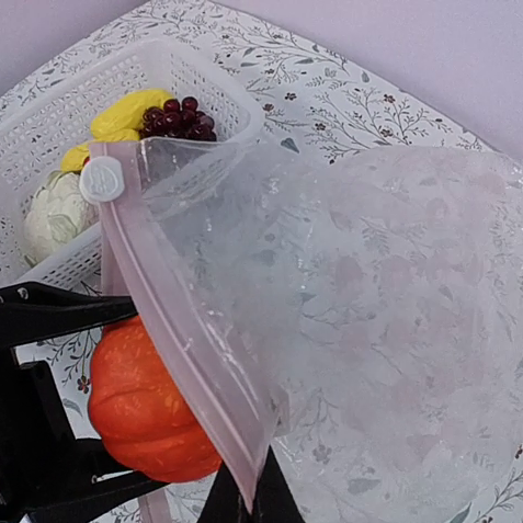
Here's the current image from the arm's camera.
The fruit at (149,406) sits 1.5in from the gripper's fingertips.
